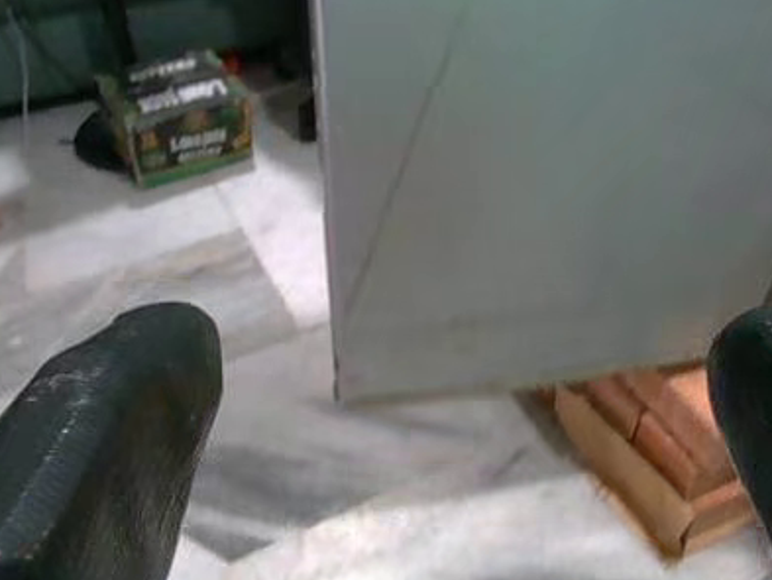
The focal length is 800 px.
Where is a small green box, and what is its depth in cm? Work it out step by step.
Pixel: (181, 111)
Endpoints: (116, 134), (247, 98)
Size in pixels = sqrt((247 - 116)^2 + (134 - 98)^2) = 136 px
Physical size: about 23.6 cm
Distance from the camera = focal length * physical size / size in pixels = 800 * 23.6 / 136 = 138.8 cm
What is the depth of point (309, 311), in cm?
120.2
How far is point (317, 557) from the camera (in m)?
0.896
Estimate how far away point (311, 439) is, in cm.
102.0
